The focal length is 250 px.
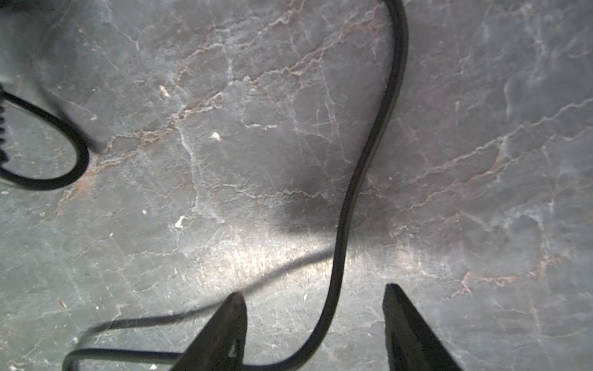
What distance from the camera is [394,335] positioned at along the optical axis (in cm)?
8.8

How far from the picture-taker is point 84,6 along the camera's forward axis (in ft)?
0.370

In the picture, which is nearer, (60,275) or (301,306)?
(301,306)

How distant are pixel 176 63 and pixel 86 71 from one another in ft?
0.154

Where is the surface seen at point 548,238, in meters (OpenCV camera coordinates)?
(0.105, 0.021, 0.100)

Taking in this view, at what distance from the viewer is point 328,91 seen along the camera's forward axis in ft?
0.334

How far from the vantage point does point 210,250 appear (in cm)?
13.5

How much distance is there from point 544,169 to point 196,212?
15.3cm

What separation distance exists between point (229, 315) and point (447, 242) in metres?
0.093

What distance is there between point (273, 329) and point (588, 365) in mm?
147

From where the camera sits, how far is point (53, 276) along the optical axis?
0.162 m

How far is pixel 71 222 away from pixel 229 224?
93 mm

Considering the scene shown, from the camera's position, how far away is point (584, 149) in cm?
8.9

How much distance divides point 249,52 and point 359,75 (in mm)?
47

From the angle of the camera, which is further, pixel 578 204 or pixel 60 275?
pixel 60 275

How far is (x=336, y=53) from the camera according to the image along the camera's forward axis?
0.319 ft

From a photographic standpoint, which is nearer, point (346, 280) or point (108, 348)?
point (346, 280)

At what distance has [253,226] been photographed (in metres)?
0.126

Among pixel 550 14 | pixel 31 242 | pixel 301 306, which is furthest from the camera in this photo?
pixel 31 242

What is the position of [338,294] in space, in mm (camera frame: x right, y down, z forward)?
(21, 49, 125)

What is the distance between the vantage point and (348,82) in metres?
0.099

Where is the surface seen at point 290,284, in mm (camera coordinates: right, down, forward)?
(-2, 46, 131)

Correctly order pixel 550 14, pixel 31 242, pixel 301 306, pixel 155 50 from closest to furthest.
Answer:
pixel 550 14, pixel 155 50, pixel 301 306, pixel 31 242
